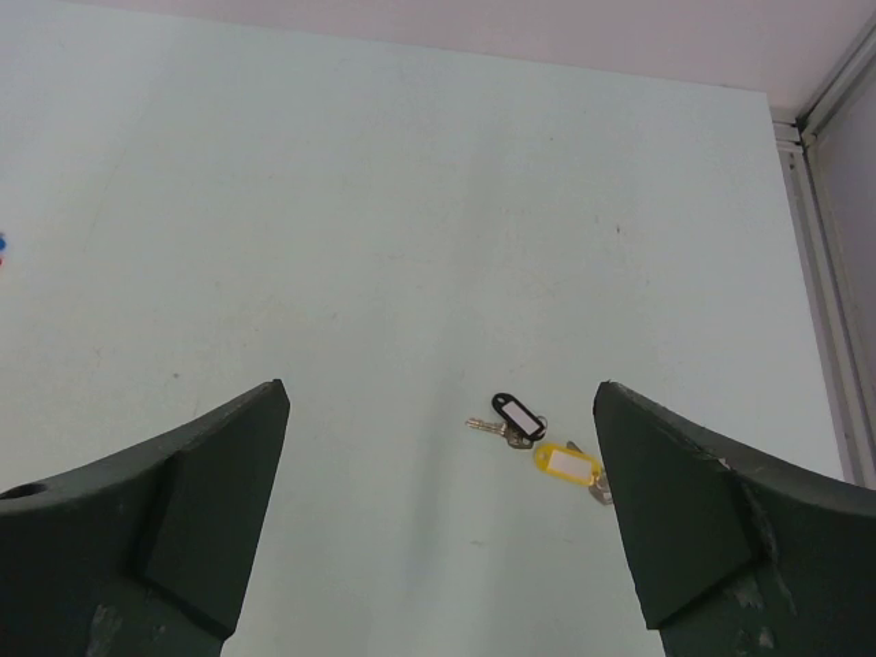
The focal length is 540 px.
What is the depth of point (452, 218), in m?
0.508
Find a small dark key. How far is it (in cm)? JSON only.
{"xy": [515, 414], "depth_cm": 41.6}
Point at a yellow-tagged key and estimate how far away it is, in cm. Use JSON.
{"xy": [567, 464], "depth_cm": 39.7}
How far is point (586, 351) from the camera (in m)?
0.447
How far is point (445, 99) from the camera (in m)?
0.584
